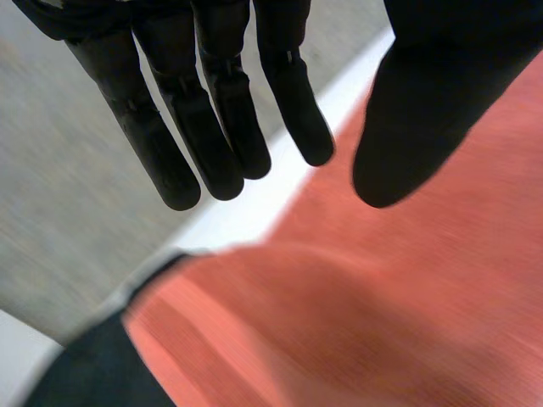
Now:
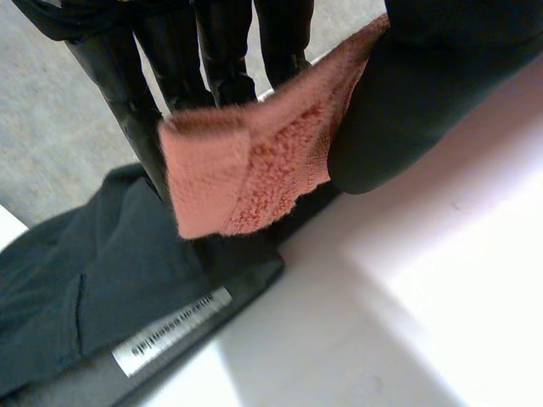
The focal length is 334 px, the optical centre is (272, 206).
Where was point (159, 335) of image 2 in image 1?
out of view
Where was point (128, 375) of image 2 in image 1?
out of view
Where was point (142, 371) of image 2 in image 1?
out of view
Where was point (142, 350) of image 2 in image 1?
out of view
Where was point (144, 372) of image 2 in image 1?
out of view
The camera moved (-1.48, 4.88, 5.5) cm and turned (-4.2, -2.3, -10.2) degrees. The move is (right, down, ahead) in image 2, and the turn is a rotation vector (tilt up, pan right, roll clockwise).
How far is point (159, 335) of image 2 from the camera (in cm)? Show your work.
Same point in image 1: out of view, so can't triangulate
Depth by eye ~ 19.5 cm
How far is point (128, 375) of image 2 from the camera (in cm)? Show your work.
Same point in image 1: out of view, so can't triangulate
Depth by eye ~ 18.4 cm
